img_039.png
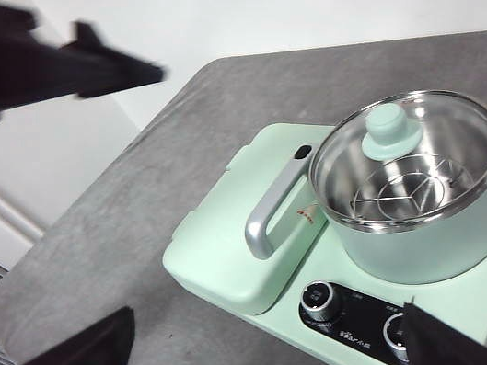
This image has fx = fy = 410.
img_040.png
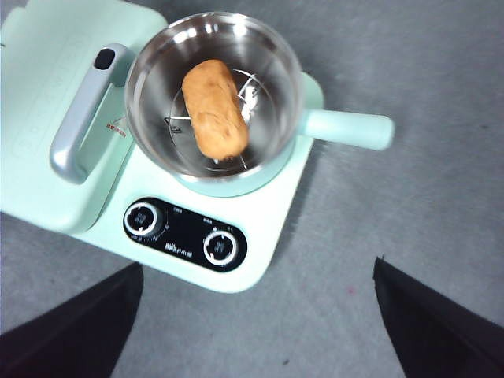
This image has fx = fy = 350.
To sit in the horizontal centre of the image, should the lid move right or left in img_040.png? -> right
